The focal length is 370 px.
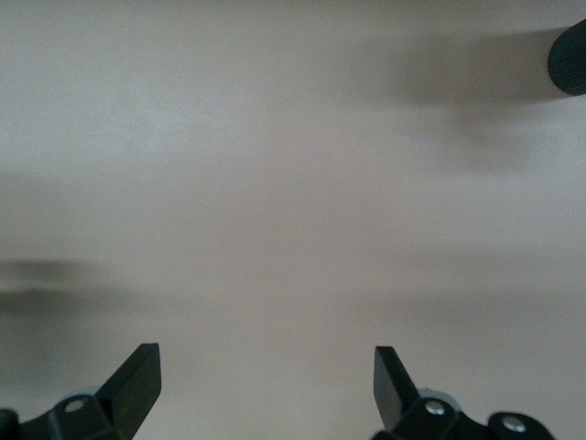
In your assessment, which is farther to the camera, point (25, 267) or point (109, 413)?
point (25, 267)

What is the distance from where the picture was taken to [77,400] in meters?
0.11

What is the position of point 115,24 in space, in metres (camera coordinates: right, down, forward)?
(-0.265, -0.293, 0.544)

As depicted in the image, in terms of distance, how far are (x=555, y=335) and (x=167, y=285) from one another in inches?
24.74

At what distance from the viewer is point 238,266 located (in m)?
0.59

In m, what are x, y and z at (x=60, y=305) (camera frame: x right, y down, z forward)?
(-0.393, 0.145, 0.614)

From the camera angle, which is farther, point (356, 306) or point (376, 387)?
point (356, 306)

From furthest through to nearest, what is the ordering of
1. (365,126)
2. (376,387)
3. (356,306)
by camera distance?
(356,306) > (365,126) > (376,387)

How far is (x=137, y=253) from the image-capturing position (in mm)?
593

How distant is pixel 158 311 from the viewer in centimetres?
60.5

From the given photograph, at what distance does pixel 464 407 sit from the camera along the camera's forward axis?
598mm

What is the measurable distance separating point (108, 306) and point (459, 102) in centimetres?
64.1

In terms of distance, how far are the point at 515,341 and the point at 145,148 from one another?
661 millimetres

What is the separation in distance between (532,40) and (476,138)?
0.15 m

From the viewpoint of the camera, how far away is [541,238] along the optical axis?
0.55m

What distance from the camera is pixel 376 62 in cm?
53.0

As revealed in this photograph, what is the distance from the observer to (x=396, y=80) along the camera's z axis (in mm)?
532

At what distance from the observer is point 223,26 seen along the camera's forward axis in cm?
53.5

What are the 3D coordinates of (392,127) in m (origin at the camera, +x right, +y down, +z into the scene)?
(0.147, -0.137, 0.542)

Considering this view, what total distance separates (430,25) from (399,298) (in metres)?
0.41

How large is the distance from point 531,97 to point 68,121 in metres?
0.70

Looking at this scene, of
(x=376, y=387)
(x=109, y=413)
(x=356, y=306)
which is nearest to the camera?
(x=109, y=413)

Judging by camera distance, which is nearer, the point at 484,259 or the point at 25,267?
the point at 484,259
